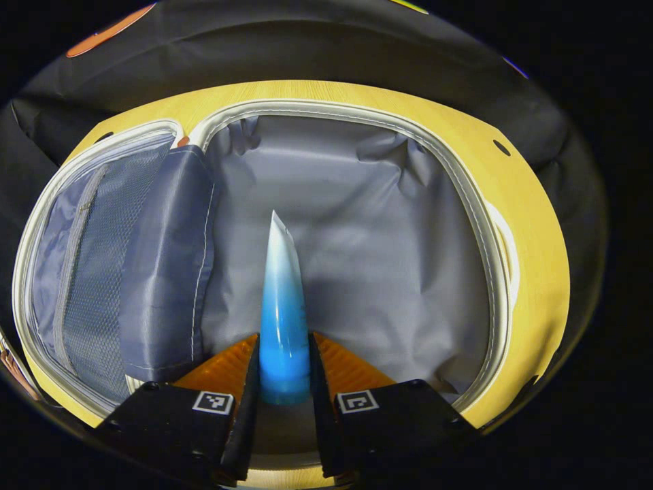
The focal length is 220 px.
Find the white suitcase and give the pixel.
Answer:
(483, 224)

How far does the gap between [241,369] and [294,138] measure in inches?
8.42

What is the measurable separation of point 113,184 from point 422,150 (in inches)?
11.42

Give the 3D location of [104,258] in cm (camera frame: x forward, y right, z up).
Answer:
(9.9, -16.5, -1.1)

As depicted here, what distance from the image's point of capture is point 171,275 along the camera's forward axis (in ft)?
0.308

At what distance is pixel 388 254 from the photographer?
177 mm

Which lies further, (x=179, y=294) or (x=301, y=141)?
(x=301, y=141)

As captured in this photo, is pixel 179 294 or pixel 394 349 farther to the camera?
pixel 394 349

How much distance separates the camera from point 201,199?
0.421ft

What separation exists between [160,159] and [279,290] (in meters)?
0.165

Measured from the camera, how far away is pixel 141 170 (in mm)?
131

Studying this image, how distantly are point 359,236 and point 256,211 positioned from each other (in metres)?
0.088

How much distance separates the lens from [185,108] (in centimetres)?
24.3

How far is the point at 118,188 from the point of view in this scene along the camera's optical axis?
122 mm

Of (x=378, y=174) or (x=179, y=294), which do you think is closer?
(x=179, y=294)

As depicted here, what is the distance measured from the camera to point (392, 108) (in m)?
0.310

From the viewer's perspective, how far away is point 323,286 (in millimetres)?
158

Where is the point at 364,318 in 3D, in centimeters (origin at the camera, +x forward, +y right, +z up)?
(15.3, 3.0, -6.1)

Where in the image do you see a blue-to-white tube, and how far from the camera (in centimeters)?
(283, 299), 12.4 centimeters
